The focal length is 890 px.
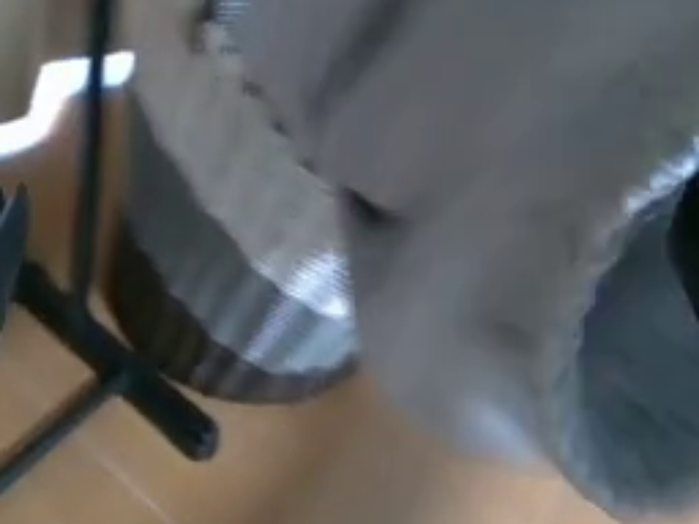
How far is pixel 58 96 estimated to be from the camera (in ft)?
3.184

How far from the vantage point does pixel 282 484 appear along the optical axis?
0.935m

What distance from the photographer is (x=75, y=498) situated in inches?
32.92

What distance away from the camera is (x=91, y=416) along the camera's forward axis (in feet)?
2.903

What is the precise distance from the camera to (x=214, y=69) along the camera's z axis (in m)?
0.552

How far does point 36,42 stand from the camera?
34.94 inches

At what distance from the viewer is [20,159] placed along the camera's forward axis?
984 mm

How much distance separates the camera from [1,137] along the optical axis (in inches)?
36.95

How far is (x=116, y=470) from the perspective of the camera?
868mm
